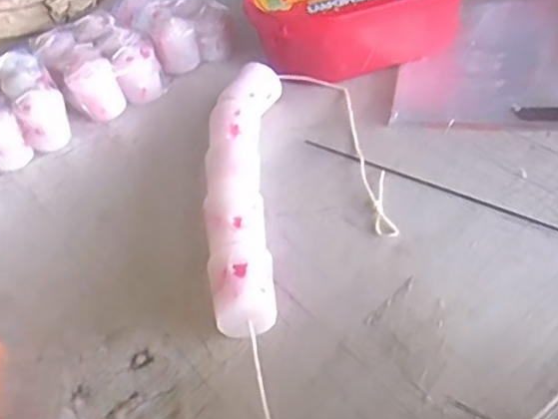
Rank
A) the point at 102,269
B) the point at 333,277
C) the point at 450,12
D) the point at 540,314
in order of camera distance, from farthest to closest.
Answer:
the point at 450,12
the point at 102,269
the point at 333,277
the point at 540,314

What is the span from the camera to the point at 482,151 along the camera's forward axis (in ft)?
1.474

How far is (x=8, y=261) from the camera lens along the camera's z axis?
45.1cm

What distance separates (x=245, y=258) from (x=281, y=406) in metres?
0.084

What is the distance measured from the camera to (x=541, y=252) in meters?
0.379

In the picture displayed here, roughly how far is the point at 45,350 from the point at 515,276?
28.4cm

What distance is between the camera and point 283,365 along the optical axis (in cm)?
35.5

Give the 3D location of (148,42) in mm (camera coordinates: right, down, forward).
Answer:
(-117, -150, 571)

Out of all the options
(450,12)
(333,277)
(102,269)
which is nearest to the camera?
(333,277)

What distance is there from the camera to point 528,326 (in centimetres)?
34.9

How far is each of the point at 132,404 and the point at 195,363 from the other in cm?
4.0

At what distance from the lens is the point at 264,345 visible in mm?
365

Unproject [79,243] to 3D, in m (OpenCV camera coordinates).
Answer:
(-0.140, 0.024, 0.458)

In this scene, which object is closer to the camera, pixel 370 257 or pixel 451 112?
pixel 370 257

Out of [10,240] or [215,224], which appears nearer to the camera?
[215,224]

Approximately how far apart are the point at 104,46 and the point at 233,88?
5.78 inches

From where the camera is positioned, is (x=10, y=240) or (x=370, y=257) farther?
(x=10, y=240)

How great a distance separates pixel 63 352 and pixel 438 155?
0.280 meters

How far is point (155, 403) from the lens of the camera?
36.1 cm

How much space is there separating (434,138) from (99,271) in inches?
10.01

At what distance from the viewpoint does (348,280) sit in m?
0.390

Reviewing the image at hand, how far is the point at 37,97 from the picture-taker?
0.516m

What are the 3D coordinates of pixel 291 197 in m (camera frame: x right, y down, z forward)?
(0.009, -0.009, 0.445)
